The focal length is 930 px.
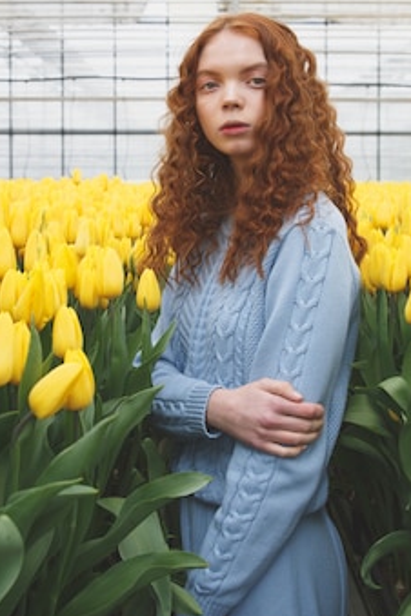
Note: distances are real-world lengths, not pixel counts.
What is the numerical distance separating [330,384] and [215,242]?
36cm

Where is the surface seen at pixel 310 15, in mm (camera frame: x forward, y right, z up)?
(13588, 1572, 4386)

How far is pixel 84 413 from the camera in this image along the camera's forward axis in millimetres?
1246

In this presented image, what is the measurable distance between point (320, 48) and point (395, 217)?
47.6ft

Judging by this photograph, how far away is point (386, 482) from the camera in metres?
1.77

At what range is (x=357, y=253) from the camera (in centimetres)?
175

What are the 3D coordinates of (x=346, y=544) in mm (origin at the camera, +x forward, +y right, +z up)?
(2117, 312, -522)

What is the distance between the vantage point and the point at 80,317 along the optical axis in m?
1.68

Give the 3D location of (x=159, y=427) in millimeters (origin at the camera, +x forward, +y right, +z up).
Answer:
(1565, -77, -198)

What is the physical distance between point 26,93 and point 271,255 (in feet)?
51.8

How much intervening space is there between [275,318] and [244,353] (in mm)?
130

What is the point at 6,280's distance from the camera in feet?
4.08

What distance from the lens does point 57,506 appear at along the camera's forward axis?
98 cm

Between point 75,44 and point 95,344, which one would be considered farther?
point 75,44

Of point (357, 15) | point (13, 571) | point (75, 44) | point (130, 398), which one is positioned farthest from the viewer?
point (75, 44)

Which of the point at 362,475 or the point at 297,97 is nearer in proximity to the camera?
the point at 297,97

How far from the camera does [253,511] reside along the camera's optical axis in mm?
1401

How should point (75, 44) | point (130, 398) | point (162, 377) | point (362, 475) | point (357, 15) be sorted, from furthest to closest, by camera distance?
point (75, 44)
point (357, 15)
point (362, 475)
point (162, 377)
point (130, 398)

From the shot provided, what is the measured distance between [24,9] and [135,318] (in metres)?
14.2

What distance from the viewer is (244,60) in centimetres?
153

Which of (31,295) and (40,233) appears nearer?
(31,295)

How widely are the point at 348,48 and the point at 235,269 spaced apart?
1593 cm

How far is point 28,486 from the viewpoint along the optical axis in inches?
41.0
